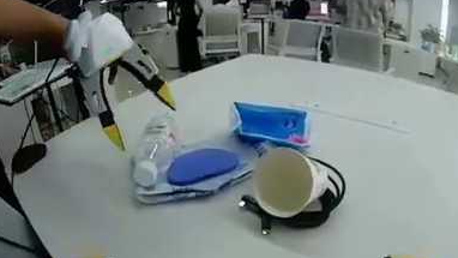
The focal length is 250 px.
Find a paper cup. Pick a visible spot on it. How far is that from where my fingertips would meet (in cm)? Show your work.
Where the fingertips would meet: at (268, 257), depth ≈ 12.8 cm
Paper cup: at (289, 181), depth ≈ 25.6 cm
Forward = object depth − fingertip depth = 25.6 − 12.8 = 12.8 cm
Right of the fingertips ≈ 3.2 cm
Down from the fingertips ≈ -2.7 cm
Total distance = √(forward² + right² + down²) = √(12.8² + 3.2² + (-2.7)²) = 13.5 cm
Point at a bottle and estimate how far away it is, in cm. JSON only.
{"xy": [154, 155], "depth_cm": 33.9}
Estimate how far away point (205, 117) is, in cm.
56.2
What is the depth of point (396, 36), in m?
4.44
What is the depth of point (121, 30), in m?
0.26
